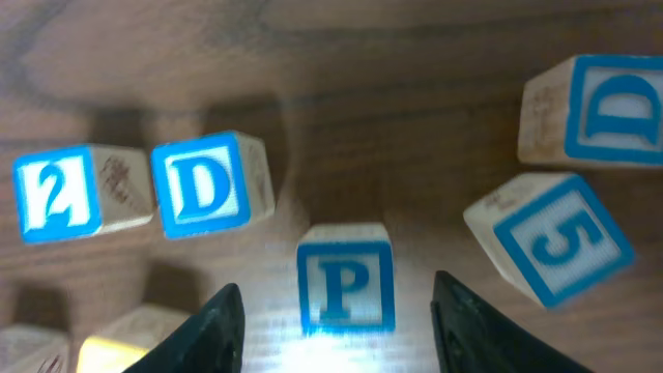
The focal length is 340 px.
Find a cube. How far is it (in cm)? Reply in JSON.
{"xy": [544, 228], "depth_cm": 9.8}
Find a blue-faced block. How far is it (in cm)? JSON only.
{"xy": [344, 250], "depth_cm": 10.3}
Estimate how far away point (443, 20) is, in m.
0.129
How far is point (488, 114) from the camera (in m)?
0.128
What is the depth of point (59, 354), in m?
0.143
